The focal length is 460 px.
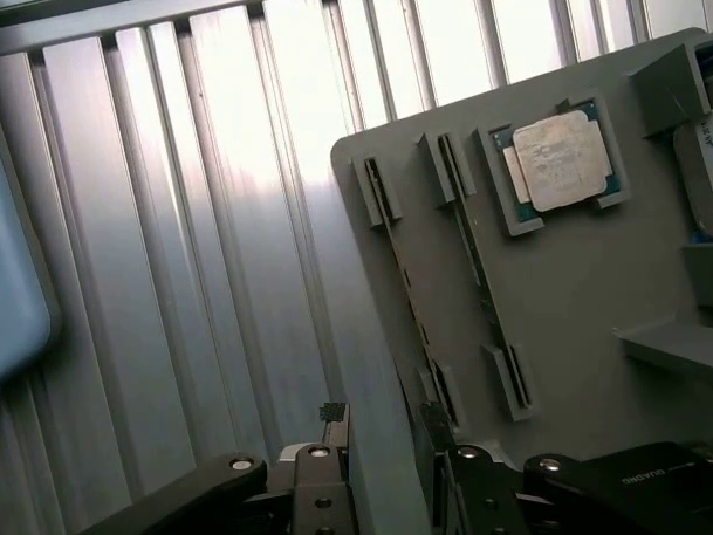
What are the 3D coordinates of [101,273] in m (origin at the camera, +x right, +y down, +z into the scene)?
(-0.136, 0.003, 0.243)

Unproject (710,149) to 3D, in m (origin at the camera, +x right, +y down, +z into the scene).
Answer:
(0.161, -0.054, 0.209)

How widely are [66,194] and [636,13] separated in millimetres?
318

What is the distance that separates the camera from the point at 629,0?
0.243m

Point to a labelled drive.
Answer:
(711, 175)

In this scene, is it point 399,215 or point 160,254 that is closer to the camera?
point 399,215

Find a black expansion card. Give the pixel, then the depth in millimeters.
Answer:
(659, 478), 190 millimeters

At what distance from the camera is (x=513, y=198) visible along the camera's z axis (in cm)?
22.7

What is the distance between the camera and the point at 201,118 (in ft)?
0.799

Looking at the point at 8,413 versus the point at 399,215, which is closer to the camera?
the point at 399,215

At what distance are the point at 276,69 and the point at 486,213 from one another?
133 mm

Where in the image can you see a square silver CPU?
[559, 158]

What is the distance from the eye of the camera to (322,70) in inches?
9.56

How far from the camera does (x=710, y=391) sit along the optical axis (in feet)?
0.794

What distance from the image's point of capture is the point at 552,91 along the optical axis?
23.7cm

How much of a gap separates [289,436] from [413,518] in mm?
81

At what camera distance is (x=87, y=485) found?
9.72 inches

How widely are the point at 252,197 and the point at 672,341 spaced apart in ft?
0.719

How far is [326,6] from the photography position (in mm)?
245

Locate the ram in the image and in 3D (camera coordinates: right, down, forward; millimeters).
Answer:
(411, 293), at (28, 13, 233)

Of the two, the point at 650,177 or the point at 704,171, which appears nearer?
the point at 704,171
